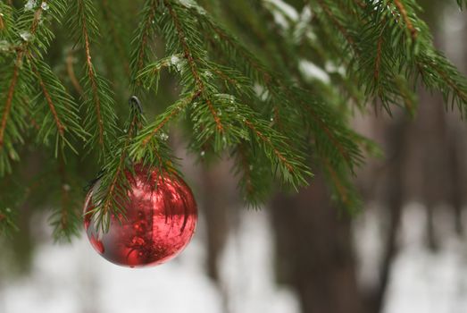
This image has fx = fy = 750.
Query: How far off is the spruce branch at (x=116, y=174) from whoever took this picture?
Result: Roughly 16.1 inches from the viewpoint.
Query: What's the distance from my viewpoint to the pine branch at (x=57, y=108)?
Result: 15.7 inches or so.
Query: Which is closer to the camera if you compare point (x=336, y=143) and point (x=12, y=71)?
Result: I'd say point (x=12, y=71).
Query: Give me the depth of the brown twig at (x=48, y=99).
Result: Its depth is about 15.7 inches.
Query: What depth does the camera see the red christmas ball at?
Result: I'd say 16.7 inches.
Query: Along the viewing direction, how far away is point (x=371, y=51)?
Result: 17.3 inches, roughly.
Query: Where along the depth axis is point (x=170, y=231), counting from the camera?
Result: 17.1 inches, roughly.
